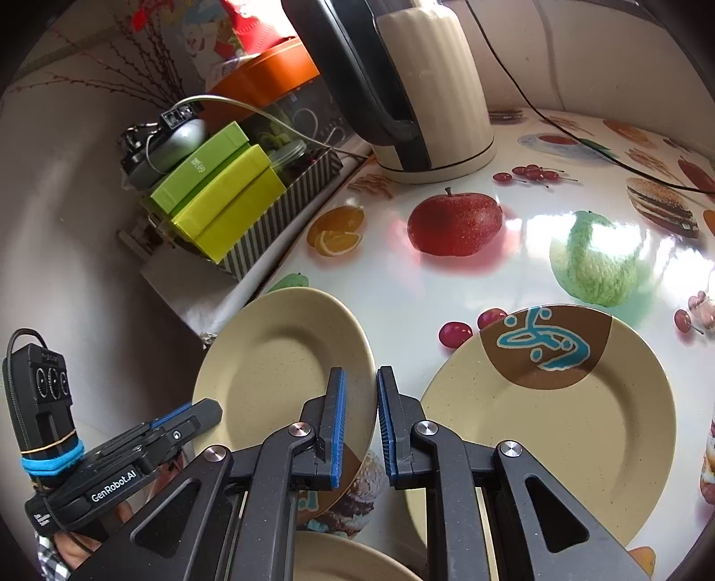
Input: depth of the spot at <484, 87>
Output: around 0.298 m
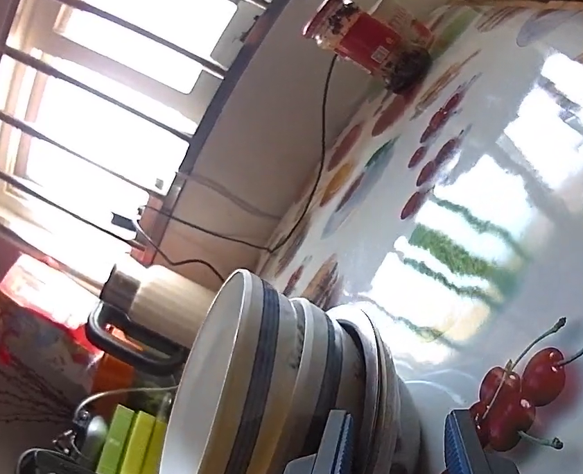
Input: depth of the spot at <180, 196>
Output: around 0.832 m
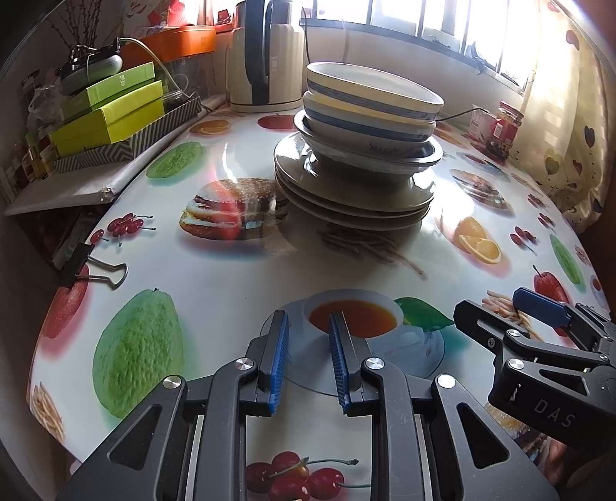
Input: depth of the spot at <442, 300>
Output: around 0.144 m
